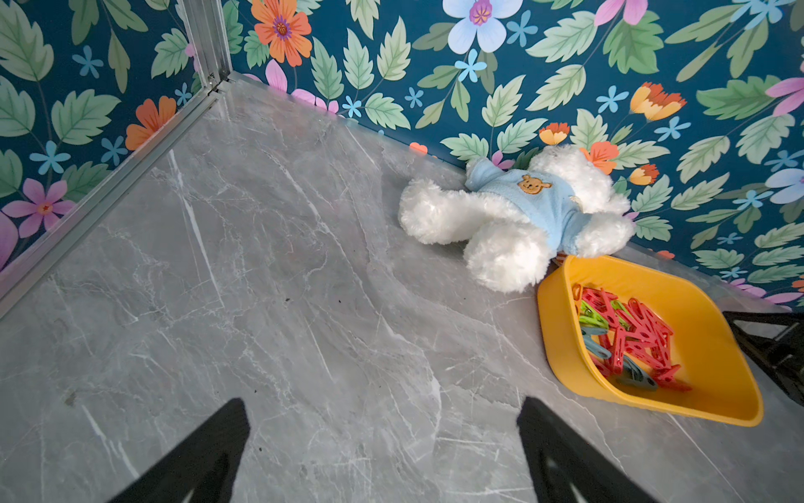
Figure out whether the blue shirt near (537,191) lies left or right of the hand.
right
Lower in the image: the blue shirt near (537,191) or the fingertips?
the fingertips
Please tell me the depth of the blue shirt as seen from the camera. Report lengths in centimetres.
33.6
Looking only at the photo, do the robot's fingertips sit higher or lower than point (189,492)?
higher
